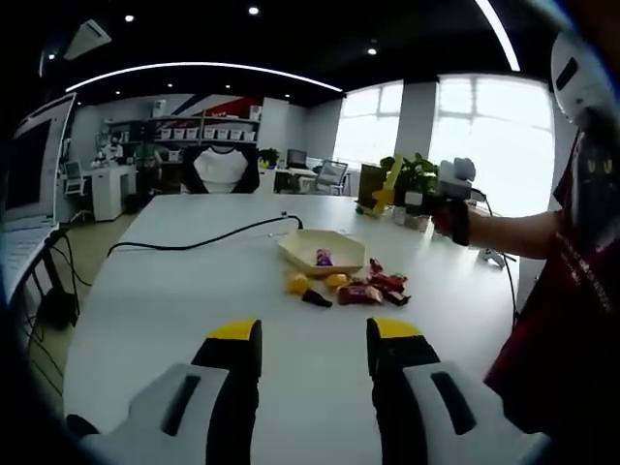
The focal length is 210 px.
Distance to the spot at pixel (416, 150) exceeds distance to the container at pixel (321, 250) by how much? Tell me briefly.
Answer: 196.0 cm.
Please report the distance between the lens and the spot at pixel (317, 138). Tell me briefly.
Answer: 467.6 cm from the camera.
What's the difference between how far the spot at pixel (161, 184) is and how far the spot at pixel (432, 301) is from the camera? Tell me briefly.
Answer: The spot at pixel (161, 184) is farther by 319.8 cm.
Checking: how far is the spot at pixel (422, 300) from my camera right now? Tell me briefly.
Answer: The depth is 36.0 cm.
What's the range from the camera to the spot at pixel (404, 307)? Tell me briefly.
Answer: I'd estimate 33.7 cm.
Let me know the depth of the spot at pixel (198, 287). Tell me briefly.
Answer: I'd say 29.9 cm.
